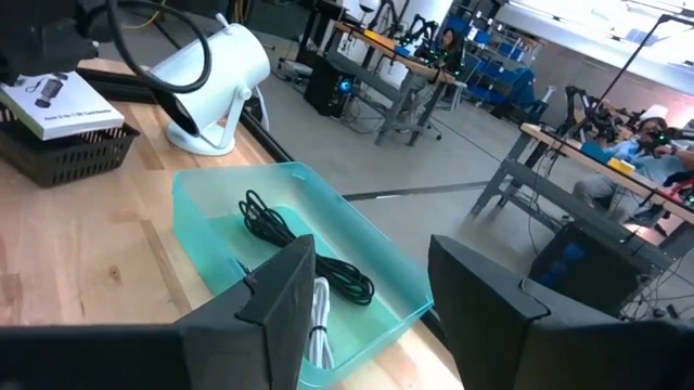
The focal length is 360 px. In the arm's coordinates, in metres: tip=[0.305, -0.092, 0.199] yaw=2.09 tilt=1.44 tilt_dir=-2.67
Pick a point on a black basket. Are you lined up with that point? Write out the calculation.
Black basket: pixel (61, 160)
Where the gripper would land if it went straight down: below the image
Gap right in the image ≈ -0.252 m
Gap up in the image ≈ 0.234 m
Image right, in the arm's axes = (cos(yaw), sin(yaw)) = (cos(2.09), sin(2.09)) = (-0.496, 0.868)
Image up, in the arm's axes = (-sin(yaw), cos(yaw)) = (-0.868, -0.496)
Move = gap right × image right + gap up × image up = -0.252 × (-0.496, 0.868) + 0.234 × (-0.868, -0.496) = (-0.078, -0.335) m
Goal = tip + move = (0.305, -0.092) + (-0.078, -0.335) = (0.227, -0.427) m
Distance to move = √((-0.078)² + (-0.335)²) = 0.344 m
Lined up (within 0.02 m)? 0.344 ≥ 0.02, so no
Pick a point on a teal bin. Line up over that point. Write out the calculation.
Teal bin: pixel (220, 245)
Where the gripper would land if it went straight down: below the image
Gap right in the image ≈ -0.073 m
Gap up in the image ≈ 0.163 m
Image right, in the arm's axes = (cos(yaw), sin(yaw)) = (cos(2.09), sin(2.09)) = (-0.496, 0.868)
Image up, in the arm's axes = (-sin(yaw), cos(yaw)) = (-0.868, -0.496)
Move = gap right × image right + gap up × image up = -0.073 × (-0.496, 0.868) + 0.163 × (-0.868, -0.496) = (-0.105, -0.144) m
Goal = tip + move = (0.305, -0.092) + (-0.105, -0.144) = (0.200, -0.236) m
Distance to move = √((-0.105)² + (-0.144)²) = 0.178 m
Lined up already (within 0.02 m)? 0.178 ≥ 0.02, so no
